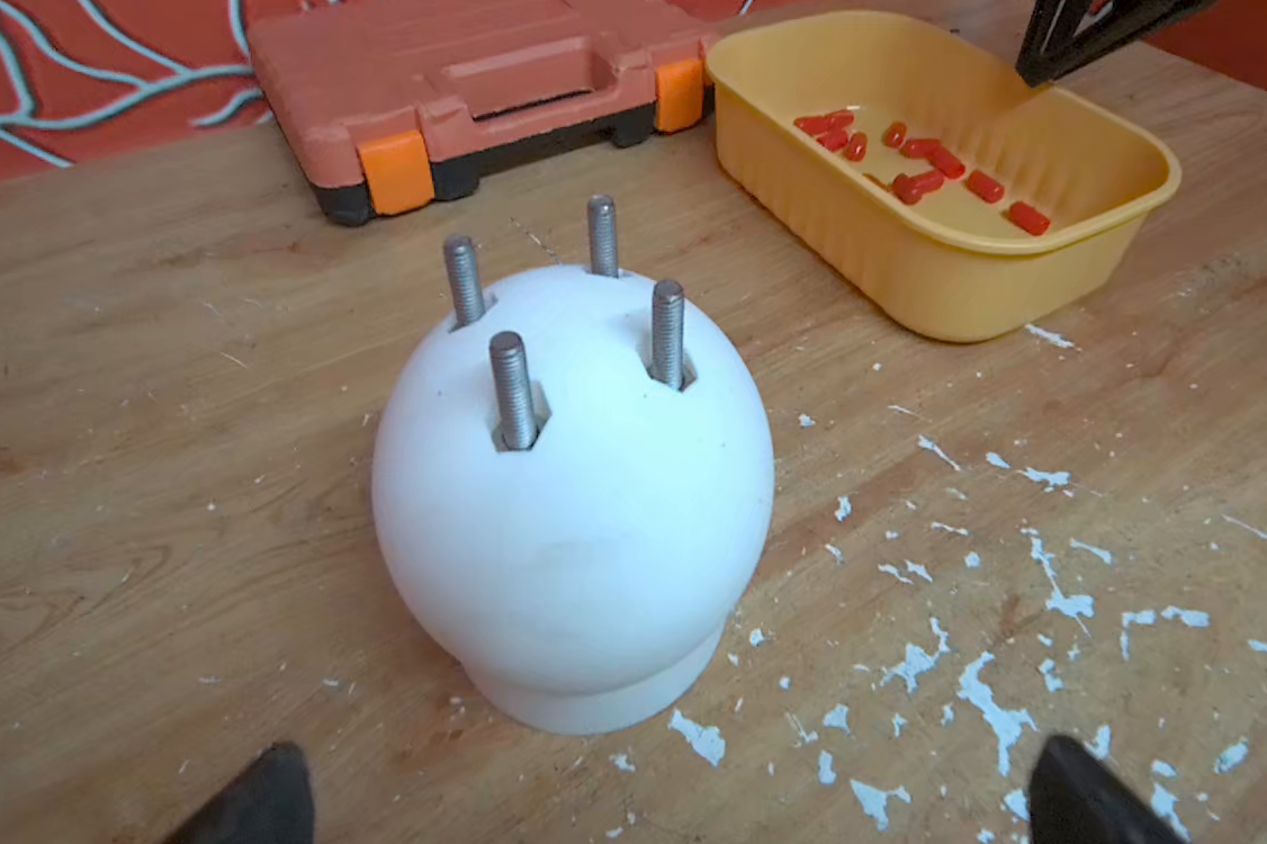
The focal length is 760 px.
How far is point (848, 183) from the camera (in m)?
0.36
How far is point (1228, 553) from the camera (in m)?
0.29
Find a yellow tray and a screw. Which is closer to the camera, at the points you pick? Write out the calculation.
Yellow tray: at (941, 260), depth: about 33.5 cm
Screw: at (506, 349), depth: about 16.3 cm
Comparison: 16.3 < 33.5
Closer: screw
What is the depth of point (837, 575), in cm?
27.6
